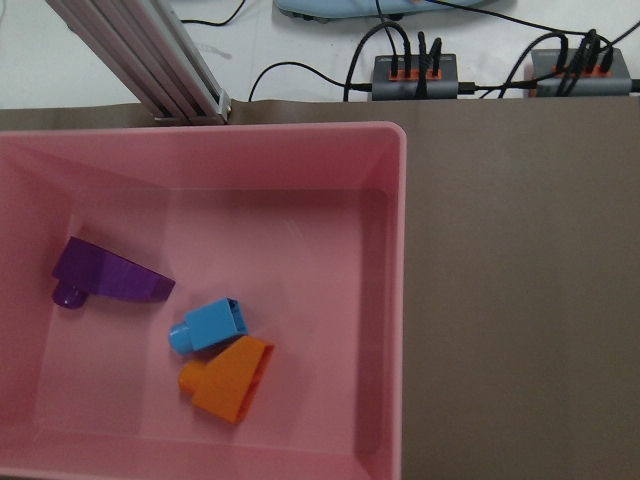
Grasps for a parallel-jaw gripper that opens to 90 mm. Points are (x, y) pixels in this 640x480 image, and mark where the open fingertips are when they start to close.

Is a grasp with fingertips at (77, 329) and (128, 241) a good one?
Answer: Yes

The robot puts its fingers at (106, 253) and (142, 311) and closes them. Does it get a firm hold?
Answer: No

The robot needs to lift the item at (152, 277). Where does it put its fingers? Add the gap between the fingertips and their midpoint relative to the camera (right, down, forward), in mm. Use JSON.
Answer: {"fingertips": [[103, 310], [135, 249]], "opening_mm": 59, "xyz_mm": [-179, 36, 411]}

